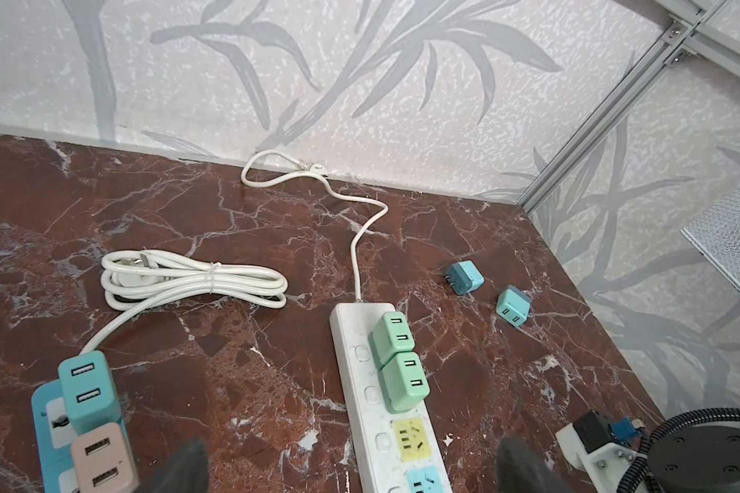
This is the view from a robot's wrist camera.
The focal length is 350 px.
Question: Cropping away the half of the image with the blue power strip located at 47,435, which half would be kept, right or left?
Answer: right

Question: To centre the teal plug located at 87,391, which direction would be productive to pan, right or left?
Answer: left

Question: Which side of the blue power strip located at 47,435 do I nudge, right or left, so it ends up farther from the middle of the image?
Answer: right

